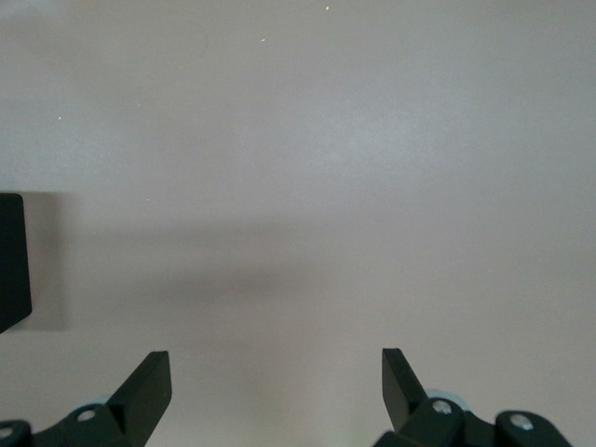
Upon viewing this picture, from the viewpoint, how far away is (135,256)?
0.641 metres

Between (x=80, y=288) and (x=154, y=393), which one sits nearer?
(x=154, y=393)

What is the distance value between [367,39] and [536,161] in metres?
0.343

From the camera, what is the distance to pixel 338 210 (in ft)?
2.018

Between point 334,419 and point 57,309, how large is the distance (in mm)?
555

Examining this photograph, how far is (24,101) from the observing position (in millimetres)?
609

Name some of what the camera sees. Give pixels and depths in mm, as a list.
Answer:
- box [11, 261]: 602 mm

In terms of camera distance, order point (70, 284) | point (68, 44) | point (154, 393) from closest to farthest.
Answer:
point (154, 393) → point (68, 44) → point (70, 284)

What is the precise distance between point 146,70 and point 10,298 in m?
0.447

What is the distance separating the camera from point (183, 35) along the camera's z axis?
58.5 cm

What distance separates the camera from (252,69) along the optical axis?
23.15 inches

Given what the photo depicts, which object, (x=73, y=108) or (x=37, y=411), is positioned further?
(x=37, y=411)

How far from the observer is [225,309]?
648 millimetres

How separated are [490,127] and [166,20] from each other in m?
0.557

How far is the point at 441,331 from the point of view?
2.089ft

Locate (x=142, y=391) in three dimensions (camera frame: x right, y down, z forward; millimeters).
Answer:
(-54, 57, 123)

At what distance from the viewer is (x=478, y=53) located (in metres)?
0.571

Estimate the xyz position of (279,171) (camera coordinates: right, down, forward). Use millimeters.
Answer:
(-35, -90, 610)
